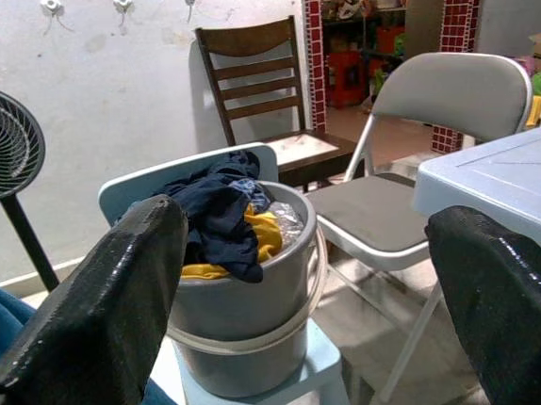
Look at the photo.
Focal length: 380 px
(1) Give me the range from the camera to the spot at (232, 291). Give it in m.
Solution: About 0.532 meters.
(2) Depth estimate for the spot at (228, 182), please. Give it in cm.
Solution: That's 70.4 centimeters.
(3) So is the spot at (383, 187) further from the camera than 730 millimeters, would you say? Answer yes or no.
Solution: yes
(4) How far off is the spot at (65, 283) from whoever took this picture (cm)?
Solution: Maybe 6.6 centimeters.
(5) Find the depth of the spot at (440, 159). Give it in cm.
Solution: The spot at (440, 159) sits about 38.3 centimeters away.
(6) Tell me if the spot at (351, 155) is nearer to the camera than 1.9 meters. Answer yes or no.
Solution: yes
